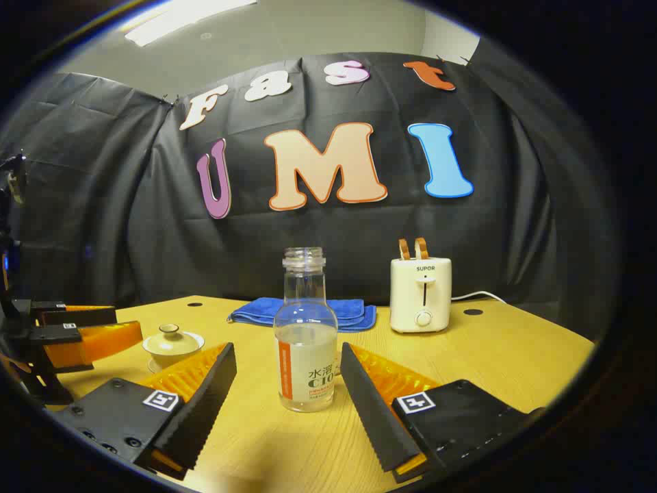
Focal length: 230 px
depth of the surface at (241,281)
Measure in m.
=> 0.75 m
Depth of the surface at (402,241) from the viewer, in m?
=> 0.50 m
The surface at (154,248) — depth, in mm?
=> 796 mm
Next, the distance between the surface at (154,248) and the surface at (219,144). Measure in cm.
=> 63 cm
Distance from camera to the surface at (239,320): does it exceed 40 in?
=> No
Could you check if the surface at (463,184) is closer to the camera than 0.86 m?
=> Yes
